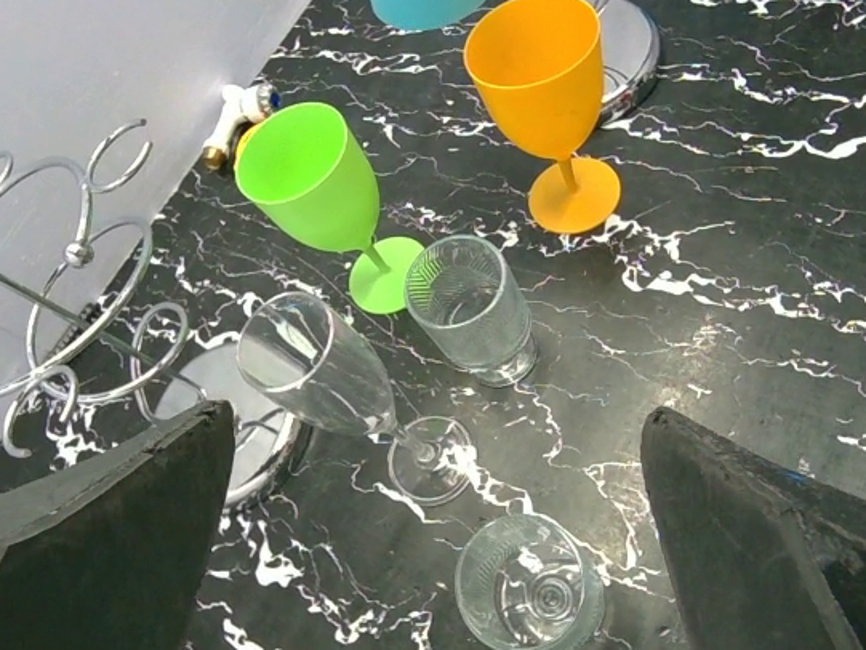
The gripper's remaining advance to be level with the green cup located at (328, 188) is 10.7 inches.
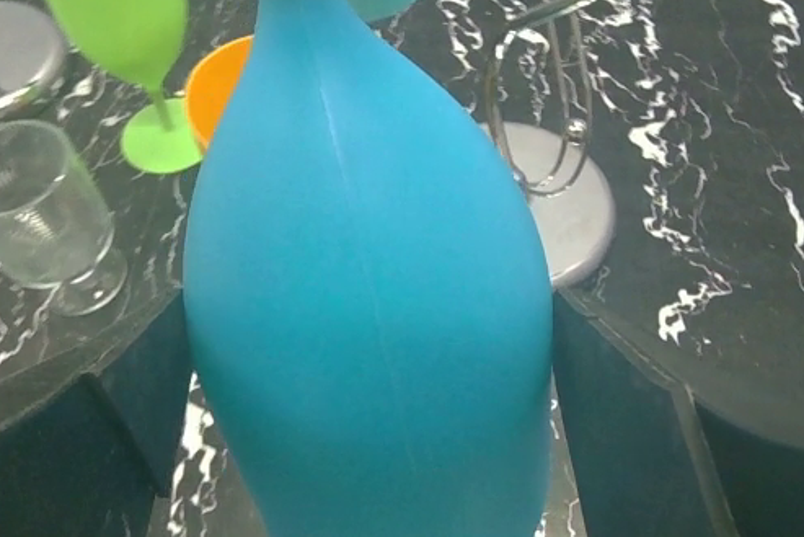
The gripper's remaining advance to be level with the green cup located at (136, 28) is 10.5 inches.
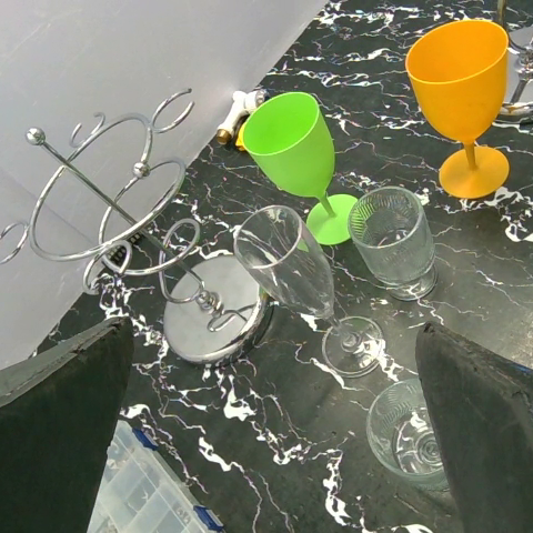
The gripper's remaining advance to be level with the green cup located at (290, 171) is 11.6 inches.
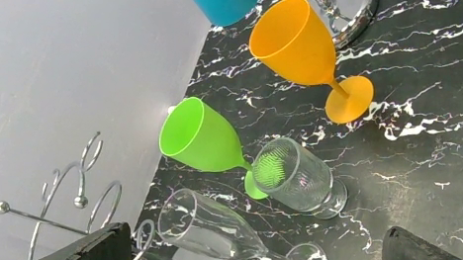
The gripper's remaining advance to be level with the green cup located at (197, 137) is 11.3 inches.
